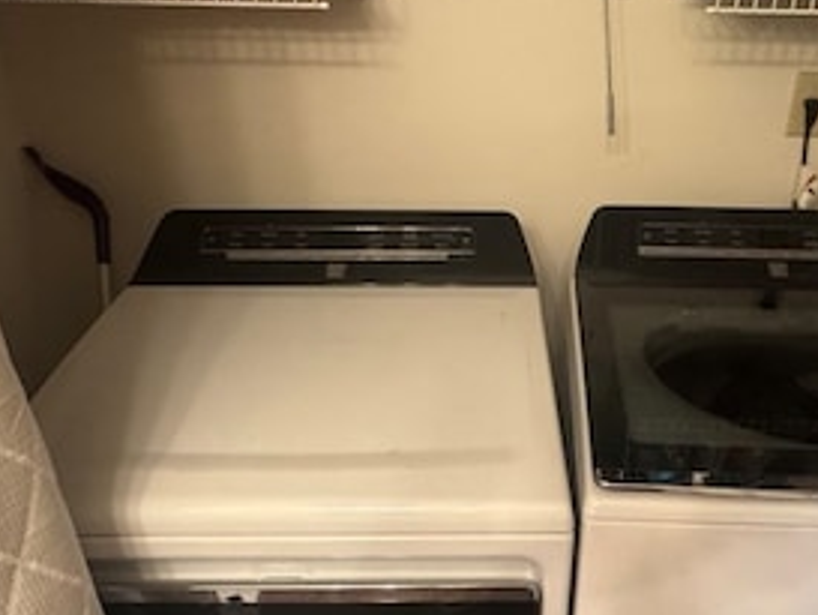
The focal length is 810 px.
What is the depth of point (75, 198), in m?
1.367
